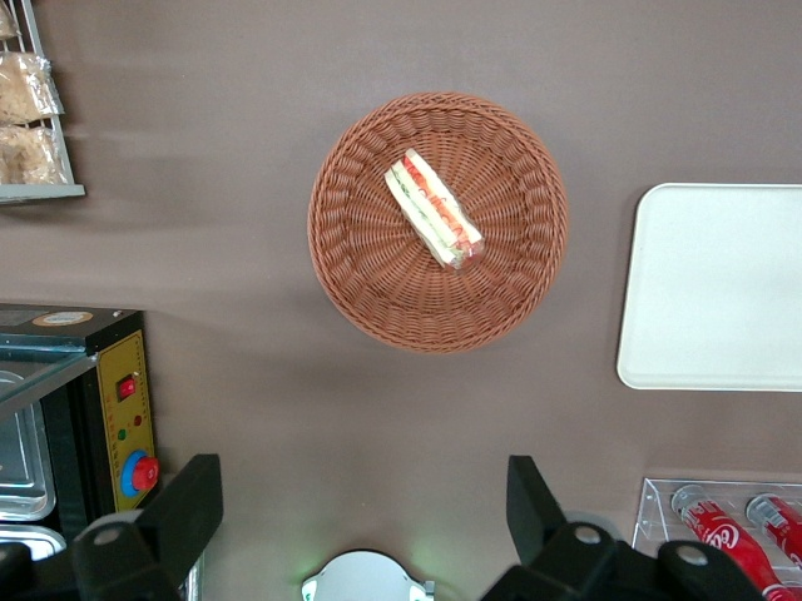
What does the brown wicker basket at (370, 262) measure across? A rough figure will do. Approximately 29 centimeters.
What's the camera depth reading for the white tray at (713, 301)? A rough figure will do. Approximately 62 centimeters.
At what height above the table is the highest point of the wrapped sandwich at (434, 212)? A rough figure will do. Approximately 13 centimeters.
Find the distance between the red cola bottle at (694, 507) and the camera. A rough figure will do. Approximately 66 centimeters.
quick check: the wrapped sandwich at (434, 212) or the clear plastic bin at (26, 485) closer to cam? The wrapped sandwich.
